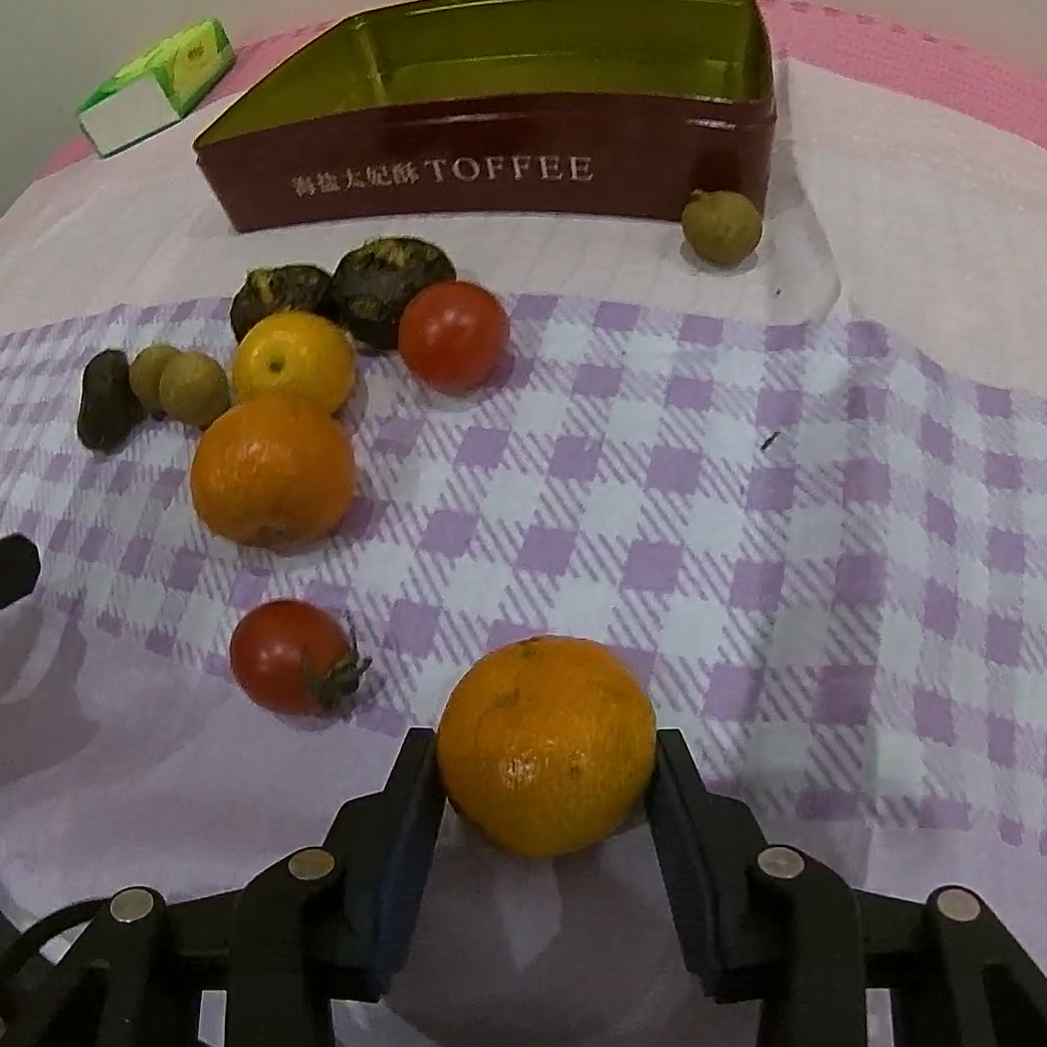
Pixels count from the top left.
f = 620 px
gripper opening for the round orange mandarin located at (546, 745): 3.8 centimetres
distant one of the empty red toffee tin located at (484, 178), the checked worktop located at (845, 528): The empty red toffee tin
